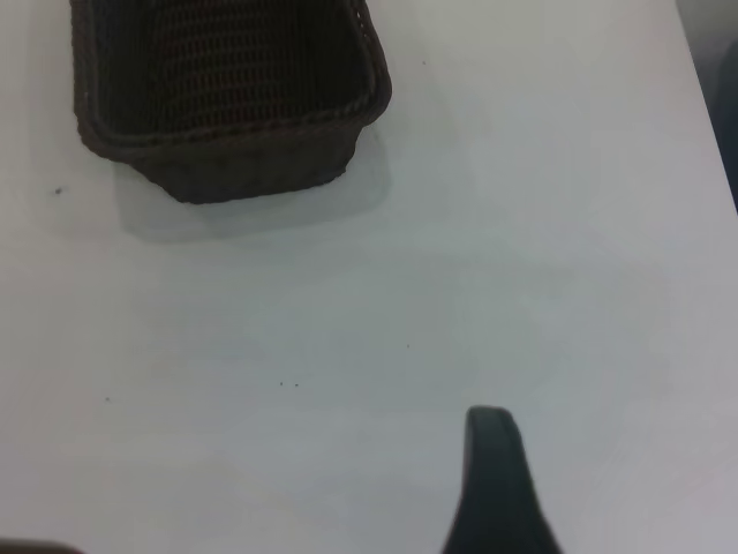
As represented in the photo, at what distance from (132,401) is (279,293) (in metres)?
0.118

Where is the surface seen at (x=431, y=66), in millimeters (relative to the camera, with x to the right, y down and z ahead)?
(60, -188, 611)

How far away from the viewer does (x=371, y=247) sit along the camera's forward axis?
0.511 m

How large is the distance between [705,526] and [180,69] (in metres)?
0.492

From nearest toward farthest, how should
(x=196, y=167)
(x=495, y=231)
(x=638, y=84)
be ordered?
(x=196, y=167) → (x=495, y=231) → (x=638, y=84)

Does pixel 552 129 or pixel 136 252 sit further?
pixel 552 129

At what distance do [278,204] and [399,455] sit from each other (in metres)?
0.208

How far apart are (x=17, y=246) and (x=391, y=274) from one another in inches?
10.31

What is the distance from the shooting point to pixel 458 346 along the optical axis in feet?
1.553

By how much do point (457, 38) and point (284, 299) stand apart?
30.7 cm

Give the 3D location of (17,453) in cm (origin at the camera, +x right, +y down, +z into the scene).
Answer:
(-20.5, 10.1, 42.0)

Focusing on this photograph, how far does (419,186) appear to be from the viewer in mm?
543

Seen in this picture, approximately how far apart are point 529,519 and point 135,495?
36.9 centimetres

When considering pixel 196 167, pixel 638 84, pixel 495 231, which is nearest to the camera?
pixel 196 167

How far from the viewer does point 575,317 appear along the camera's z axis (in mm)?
491

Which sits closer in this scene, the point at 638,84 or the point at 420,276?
the point at 420,276

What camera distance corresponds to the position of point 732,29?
701mm

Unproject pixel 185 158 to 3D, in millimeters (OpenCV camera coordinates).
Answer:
(-108, -76, 428)

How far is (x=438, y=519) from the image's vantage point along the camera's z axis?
0.415 metres

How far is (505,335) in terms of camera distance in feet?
1.575

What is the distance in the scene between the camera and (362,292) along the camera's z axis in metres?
0.491

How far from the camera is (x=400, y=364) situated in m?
0.464
